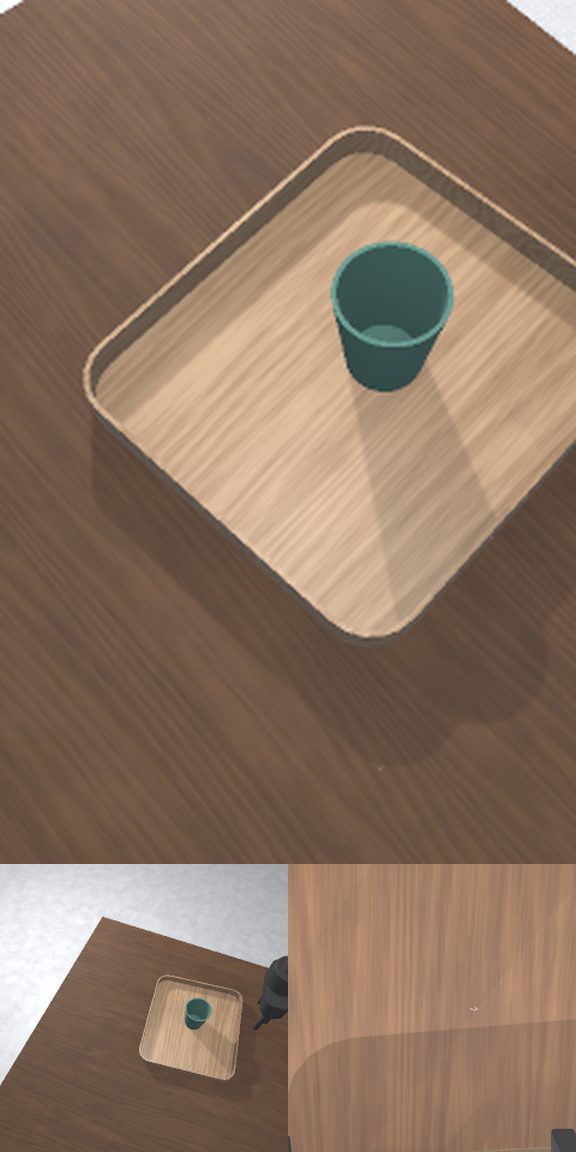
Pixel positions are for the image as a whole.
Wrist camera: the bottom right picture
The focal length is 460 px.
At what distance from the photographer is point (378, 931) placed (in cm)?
17.9

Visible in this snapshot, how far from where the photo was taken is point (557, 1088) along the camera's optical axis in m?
0.189

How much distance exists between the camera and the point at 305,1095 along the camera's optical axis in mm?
195

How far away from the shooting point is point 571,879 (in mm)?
172

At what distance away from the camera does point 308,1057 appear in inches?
7.53

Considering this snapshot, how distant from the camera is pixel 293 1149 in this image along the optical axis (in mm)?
200

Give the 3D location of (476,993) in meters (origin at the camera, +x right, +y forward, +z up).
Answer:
(0.018, 0.182, 0.006)

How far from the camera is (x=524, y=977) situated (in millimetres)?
180

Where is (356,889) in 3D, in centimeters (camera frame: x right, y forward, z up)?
(-2.9, 17.6, 4.6)

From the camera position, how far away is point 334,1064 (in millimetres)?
191

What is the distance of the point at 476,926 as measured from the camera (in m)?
0.177
